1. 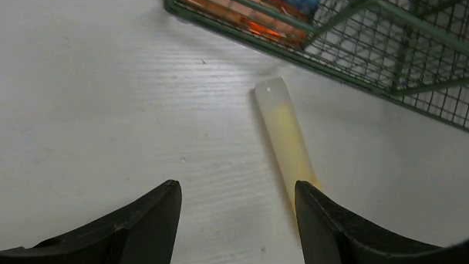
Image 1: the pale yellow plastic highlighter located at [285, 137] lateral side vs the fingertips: right
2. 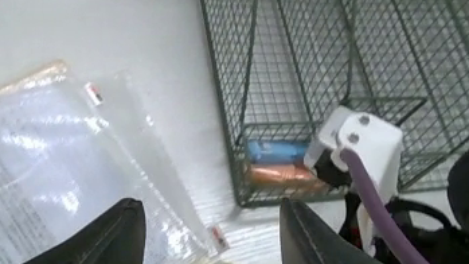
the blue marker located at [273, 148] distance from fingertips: 34.9 cm
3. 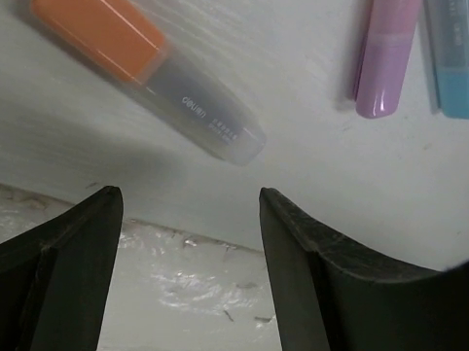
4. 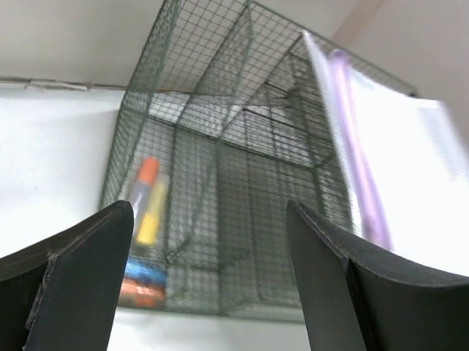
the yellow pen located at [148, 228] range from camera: 45.4 cm
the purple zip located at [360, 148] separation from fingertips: 25.9 cm
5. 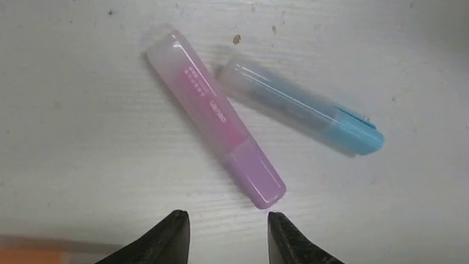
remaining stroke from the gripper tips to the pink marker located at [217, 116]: 8.4 cm
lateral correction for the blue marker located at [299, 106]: right: 4.4 cm
